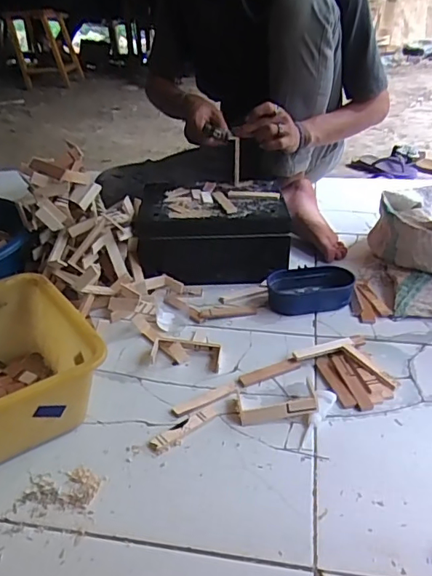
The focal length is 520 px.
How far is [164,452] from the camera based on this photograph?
642mm

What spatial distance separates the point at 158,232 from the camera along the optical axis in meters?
0.925

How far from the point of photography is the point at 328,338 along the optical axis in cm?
83.1

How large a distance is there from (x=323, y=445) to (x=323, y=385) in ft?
0.363

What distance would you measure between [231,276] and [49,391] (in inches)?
18.72

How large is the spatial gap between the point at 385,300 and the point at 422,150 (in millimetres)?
1113

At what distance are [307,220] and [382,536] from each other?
2.222 ft

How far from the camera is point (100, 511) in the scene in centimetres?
57.5

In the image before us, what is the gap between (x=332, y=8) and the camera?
95.8 cm

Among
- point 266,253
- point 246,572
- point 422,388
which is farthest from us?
point 266,253

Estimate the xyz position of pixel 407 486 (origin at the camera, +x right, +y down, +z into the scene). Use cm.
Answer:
(22.2, 23.0, 60.2)

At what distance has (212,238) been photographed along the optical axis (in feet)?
3.064

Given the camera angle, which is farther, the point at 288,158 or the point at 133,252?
the point at 288,158

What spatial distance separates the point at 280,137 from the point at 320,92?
151 millimetres

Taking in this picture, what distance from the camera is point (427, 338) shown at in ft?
2.751

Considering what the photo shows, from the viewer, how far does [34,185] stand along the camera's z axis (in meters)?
0.847

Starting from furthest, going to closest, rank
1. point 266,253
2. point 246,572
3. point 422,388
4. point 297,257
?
1. point 297,257
2. point 266,253
3. point 422,388
4. point 246,572

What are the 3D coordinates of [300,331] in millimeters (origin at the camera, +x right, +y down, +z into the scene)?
(141, 72, 867)

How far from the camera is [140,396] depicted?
0.734 meters

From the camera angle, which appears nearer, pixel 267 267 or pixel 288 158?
pixel 267 267

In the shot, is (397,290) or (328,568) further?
(397,290)

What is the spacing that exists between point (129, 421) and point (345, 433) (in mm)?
284

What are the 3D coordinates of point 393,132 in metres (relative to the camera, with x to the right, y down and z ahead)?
(0.700, -0.614, 2.080)
